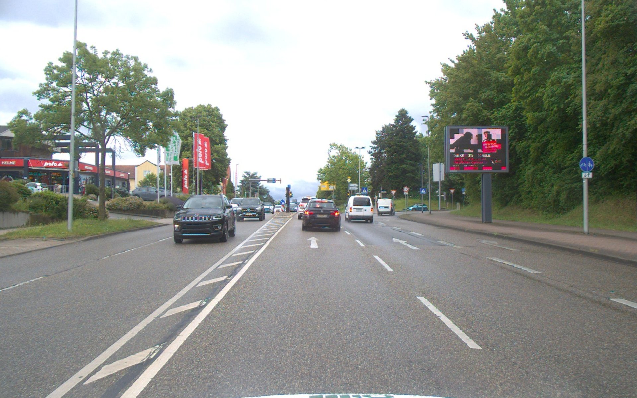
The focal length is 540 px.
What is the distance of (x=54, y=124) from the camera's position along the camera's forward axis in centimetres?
2432

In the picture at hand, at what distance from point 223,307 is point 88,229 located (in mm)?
19052

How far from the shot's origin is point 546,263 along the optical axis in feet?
43.3

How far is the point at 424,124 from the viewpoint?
5131cm

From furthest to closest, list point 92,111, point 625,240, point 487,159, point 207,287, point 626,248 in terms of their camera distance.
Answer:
point 487,159
point 92,111
point 625,240
point 626,248
point 207,287

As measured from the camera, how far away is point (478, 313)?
7367 mm

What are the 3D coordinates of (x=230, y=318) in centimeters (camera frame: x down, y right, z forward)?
(149, -119, 681)

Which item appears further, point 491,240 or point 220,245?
point 491,240

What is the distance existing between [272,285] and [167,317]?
283 centimetres

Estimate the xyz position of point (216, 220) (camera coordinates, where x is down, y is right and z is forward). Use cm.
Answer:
(83, -375, 1876)

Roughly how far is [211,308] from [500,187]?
1605 inches

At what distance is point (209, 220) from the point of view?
18.7 meters

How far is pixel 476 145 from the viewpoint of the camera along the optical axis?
3352 centimetres

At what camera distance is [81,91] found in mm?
27830

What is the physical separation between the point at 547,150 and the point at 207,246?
86.7ft

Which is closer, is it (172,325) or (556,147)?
(172,325)

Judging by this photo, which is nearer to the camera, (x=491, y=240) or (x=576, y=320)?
(x=576, y=320)

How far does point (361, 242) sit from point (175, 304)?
1196cm

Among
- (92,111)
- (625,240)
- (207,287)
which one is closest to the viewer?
(207,287)

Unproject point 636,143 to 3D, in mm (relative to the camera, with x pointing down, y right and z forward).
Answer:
(-2304, 14432, 24716)

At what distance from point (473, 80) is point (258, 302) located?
3847 cm

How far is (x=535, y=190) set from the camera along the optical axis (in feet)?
118

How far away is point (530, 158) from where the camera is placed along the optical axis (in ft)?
123
